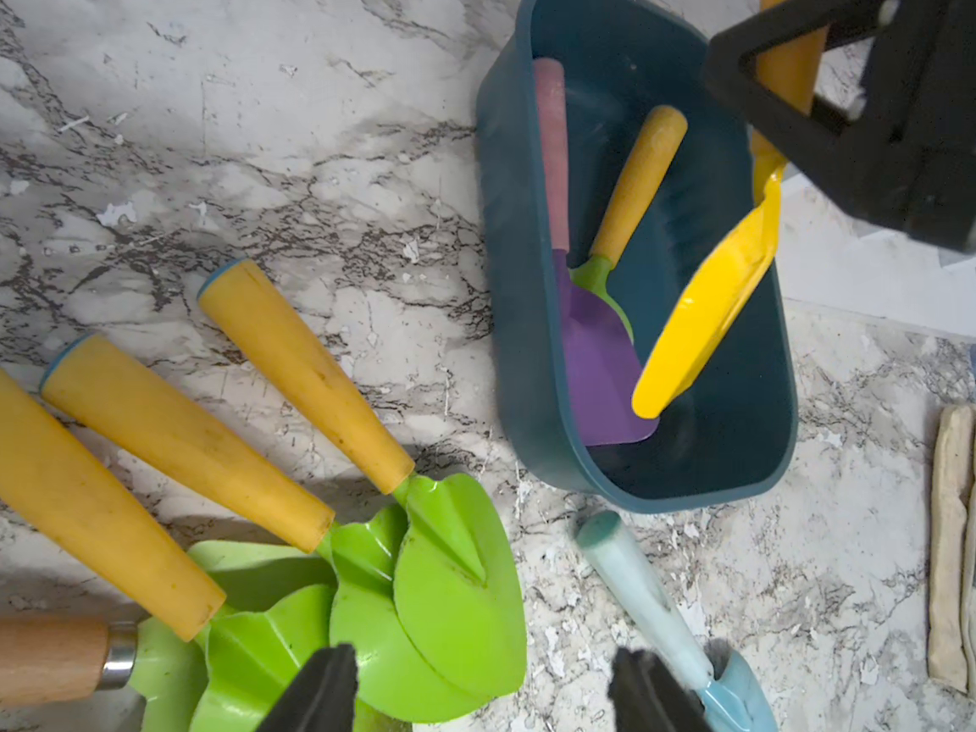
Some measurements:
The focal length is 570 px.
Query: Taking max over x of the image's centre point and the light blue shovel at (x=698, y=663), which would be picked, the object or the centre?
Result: the object
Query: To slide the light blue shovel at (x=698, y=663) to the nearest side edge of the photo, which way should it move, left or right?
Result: right
